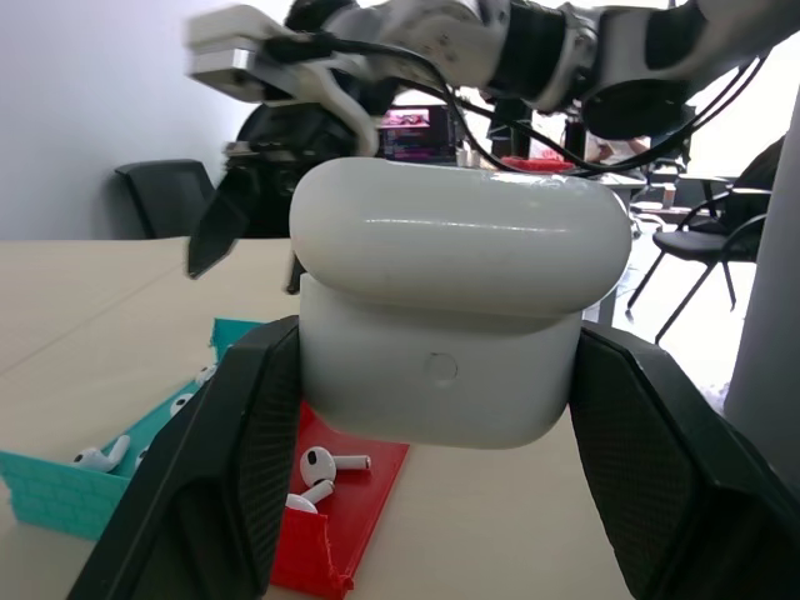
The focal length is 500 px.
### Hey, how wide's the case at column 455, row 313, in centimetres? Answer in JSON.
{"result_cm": 5}

